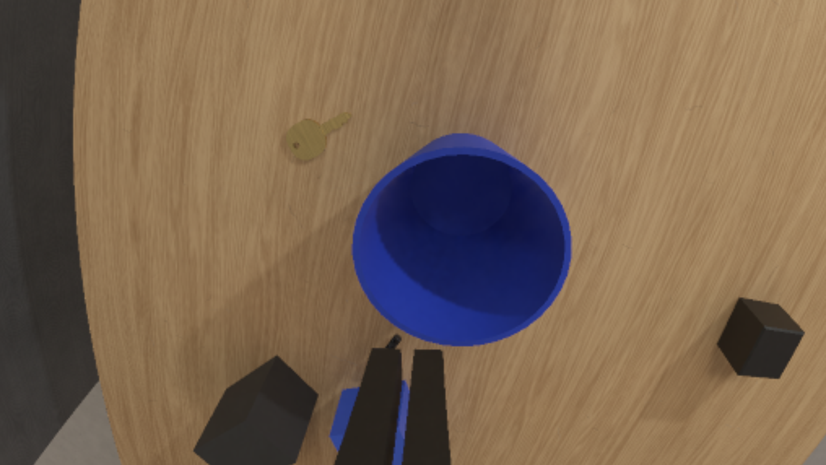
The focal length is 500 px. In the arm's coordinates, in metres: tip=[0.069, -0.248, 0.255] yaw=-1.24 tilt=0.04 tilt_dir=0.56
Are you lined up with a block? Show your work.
Block: at (257, 425)
Spot straight below the gripper: (436, 169)
Error right in the picture ≈ -0.110 m
Error up in the picture ≈ -0.146 m
Picture right, in the arm's axes = (cos(yaw), sin(yaw)) = (cos(-1.24), sin(-1.24)) = (0.325, -0.946)
Picture up, in the arm's axes = (-sin(yaw), cos(yaw)) = (0.946, 0.325)
Move = error right × picture right + error up × picture up = -0.110 × (0.325, -0.946) + (-0.146) × (0.946, 0.325) = (-0.174, 0.057) m
Target = tip + move = (0.069, -0.248) + (-0.174, 0.057) = (-0.105, -0.191) m
Length of the move = √((-0.174)² + 0.057²) = 0.183 m
Lined up (within 0.02 m)? 0.183 ≥ 0.02, so no
